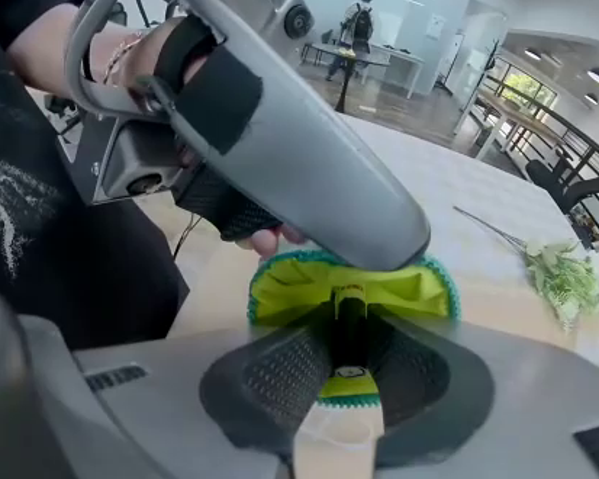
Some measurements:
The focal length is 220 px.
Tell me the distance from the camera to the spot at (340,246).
Roughly 2.6 inches.
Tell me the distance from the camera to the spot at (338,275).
Roughly 3.2 inches.
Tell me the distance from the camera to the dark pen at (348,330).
Roughly 3.2 inches.
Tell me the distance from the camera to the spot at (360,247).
Roughly 2.6 inches.
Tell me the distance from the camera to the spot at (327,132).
Roughly 2.1 inches.
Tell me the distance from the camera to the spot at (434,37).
Roughly 98.4 inches.
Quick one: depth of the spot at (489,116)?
It's roughly 105.5 inches from the lens.
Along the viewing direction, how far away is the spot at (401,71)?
It's 122.2 inches away.
